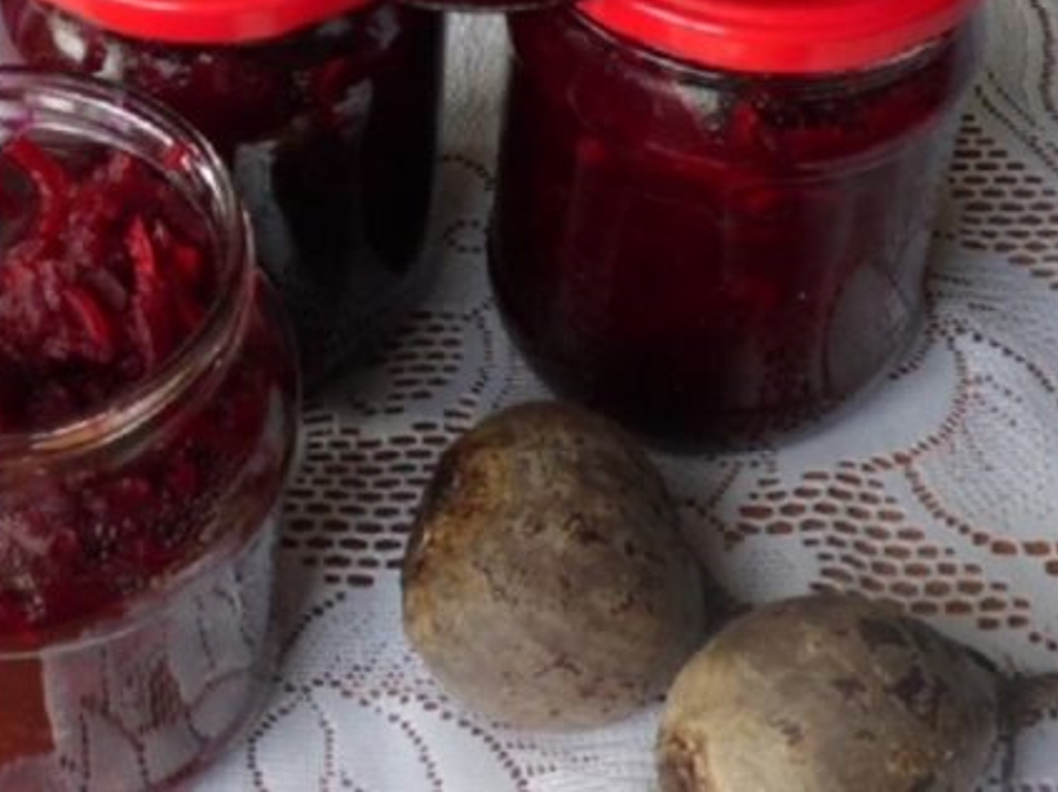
Depth estimate for the jar rim, please. Use cm. Answer: The estimated depth of the jar rim from the camera is 60 centimeters.
depth from camera for the whole beetroot at <550, 572>
Use cm. Answer: The camera sees the whole beetroot at <550, 572> at a depth of 65 centimeters.
What's the distance to the jar filled with beets at <755, 111> from the camera position in cm? Answer: From the viewpoint of this photo, the jar filled with beets at <755, 111> is 66 centimeters away.
Let me know the depth of point <1034, 582>. Use cm. Answer: The photo places point <1034, 582> at a depth of 70 centimeters.
Guess how far point <765, 522> is from the lens. Use cm. Answer: From the viewpoint of this photo, point <765, 522> is 71 centimeters away.
How far away does point <525, 552> sit from the point where this was shot in cm? Answer: The camera is separated from point <525, 552> by 66 centimeters.
If I'm looking through this camera, how far away is point <615, 577> in cm? Answer: The photo places point <615, 577> at a depth of 66 centimeters.
